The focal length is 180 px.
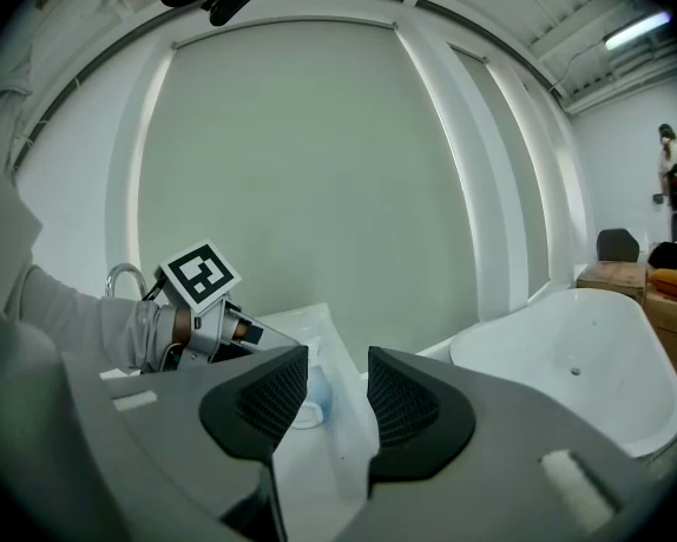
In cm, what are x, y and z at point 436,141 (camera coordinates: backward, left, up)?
(-71.7, -51.3, 66.3)

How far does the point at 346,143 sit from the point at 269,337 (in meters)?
0.752

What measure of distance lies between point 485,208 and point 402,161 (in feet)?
1.507

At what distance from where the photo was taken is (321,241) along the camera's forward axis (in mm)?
642

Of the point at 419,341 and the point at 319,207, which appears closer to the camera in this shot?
the point at 319,207

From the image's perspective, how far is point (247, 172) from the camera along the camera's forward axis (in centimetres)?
57.3

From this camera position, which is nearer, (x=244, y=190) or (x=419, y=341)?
(x=244, y=190)

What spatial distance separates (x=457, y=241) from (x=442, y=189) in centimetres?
26.1

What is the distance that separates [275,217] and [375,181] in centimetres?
42.3

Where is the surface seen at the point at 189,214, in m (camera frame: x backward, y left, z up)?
(-0.546, 0.576, 0.211)

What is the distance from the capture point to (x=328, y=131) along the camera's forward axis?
61.3cm

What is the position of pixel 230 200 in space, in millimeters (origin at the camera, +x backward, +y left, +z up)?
(-572, 402, 259)

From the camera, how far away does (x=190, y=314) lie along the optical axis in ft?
0.447

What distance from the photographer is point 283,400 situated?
8.5 cm

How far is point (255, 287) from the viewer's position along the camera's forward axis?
2.009 ft

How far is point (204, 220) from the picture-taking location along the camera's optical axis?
56.0 centimetres

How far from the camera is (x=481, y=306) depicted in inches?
31.44

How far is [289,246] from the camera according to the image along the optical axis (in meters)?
0.623

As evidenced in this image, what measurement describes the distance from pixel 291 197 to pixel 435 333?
2.824 ft

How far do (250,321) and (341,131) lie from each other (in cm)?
78.3

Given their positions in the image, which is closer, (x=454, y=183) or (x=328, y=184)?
(x=328, y=184)
